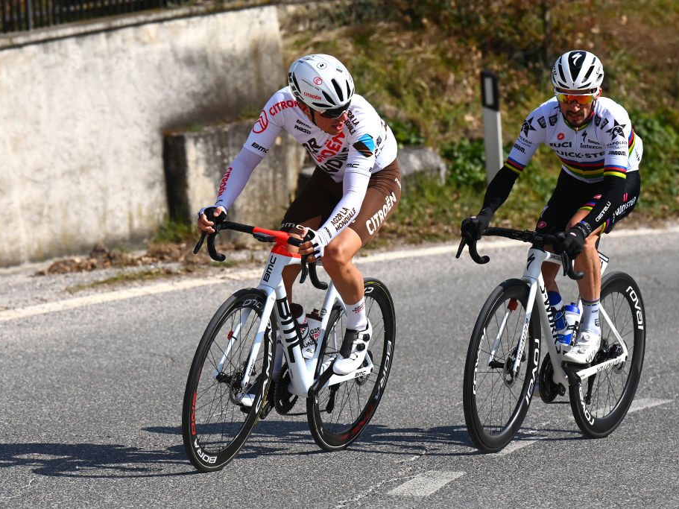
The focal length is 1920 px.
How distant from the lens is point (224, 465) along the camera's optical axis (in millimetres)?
9594

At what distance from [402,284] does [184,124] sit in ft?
13.7

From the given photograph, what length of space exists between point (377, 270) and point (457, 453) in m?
7.75

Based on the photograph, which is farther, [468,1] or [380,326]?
[468,1]

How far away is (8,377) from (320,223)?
9.69ft

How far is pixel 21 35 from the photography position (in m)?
18.0

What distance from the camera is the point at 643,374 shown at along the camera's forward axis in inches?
508

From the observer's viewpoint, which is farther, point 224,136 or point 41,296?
point 224,136

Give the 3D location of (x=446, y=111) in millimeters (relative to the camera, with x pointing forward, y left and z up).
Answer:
(26014, -1455, 1940)

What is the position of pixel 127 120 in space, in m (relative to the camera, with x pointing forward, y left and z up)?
(19.44, 2.14, 1.36)

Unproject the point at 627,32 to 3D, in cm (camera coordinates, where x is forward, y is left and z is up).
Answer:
(3031, -456, 351)

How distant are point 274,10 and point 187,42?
6.43 feet

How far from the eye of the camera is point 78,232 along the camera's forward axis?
62.5ft

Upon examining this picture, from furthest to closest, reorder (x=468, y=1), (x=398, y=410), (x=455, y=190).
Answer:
(x=468, y=1)
(x=455, y=190)
(x=398, y=410)

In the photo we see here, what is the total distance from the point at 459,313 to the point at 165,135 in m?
5.50

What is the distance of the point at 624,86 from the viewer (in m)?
28.8

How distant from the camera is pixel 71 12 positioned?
62.8 feet

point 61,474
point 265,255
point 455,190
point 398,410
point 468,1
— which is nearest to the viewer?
point 61,474

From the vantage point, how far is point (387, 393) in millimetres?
12117

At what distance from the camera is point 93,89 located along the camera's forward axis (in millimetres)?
18877

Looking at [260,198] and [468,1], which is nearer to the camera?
[260,198]

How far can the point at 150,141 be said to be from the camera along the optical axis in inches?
781

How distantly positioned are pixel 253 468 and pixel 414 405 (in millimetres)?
2166
